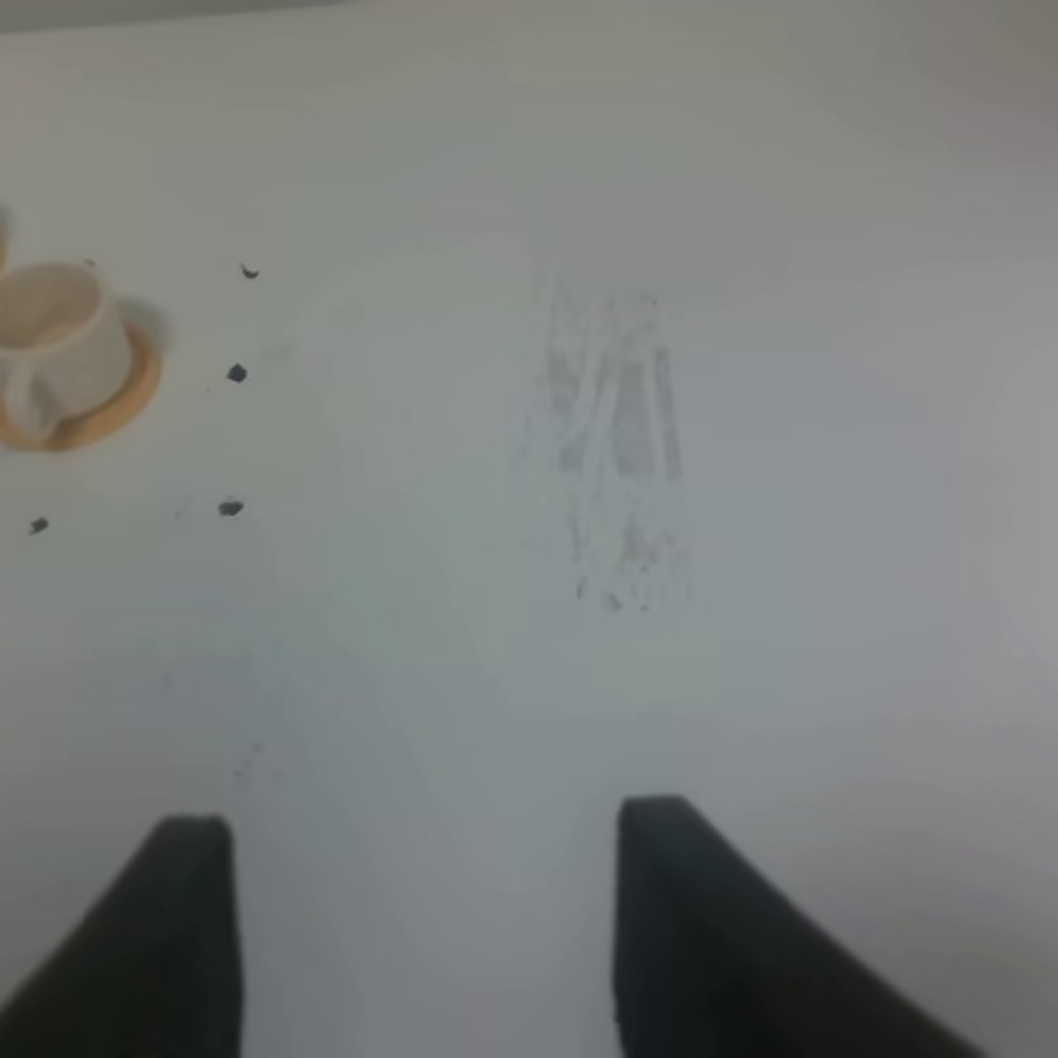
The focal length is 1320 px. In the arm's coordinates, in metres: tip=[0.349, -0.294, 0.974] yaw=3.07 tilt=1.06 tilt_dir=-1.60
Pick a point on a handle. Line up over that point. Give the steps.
Handle: at (29, 408)
Where the gripper would land: below the image
Gap right in the image ≈ -0.143 m
Gap up in the image ≈ 0.294 m
Image right, in the arm's axes = (cos(yaw), sin(yaw)) = (cos(3.07), sin(3.07)) = (-0.997, 0.072)
Image up, in the arm's axes = (-sin(yaw), cos(yaw)) = (-0.072, -0.997)
Move = gap right × image right + gap up × image up = -0.143 × (-0.997, 0.072) + 0.294 × (-0.072, -0.997) = (0.121, -0.303) m
New position = tip + move = (0.349, -0.294) + (0.121, -0.303) = (0.470, -0.597) m
Distance to move = √(0.121² + (-0.303)²) = 0.326 m
Lined up to begin with (within 0.02 m)? 0.326 ≥ 0.02, so no
